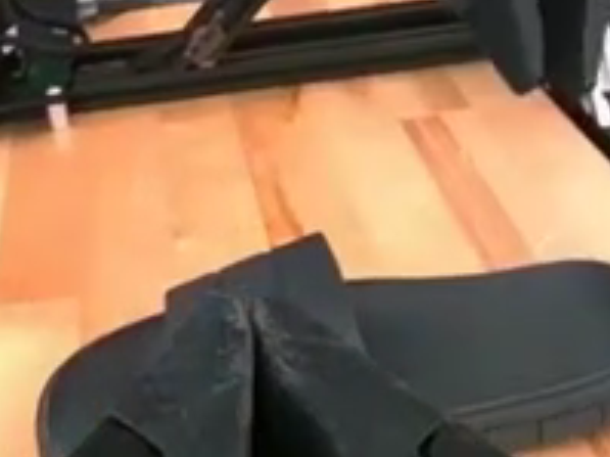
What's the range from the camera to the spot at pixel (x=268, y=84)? 66.8 cm.
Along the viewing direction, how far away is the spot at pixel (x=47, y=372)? Estimated at 43.3 cm.
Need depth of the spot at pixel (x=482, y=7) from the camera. I'd estimate 33.6 cm.
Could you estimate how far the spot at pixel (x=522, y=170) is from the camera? It's about 57.0 cm away.
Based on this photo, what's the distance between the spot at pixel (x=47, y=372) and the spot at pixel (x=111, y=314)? It comes to 4.7 cm.
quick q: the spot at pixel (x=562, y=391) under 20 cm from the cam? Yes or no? no
